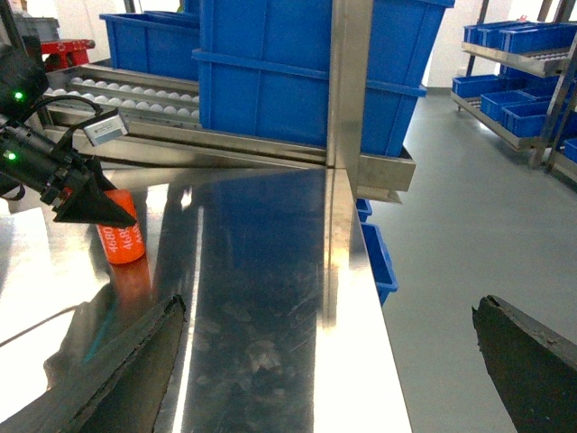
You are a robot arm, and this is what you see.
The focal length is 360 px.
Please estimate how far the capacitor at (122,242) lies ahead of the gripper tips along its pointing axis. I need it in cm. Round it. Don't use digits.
Twenty-eight centimetres
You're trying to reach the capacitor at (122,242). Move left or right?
Left
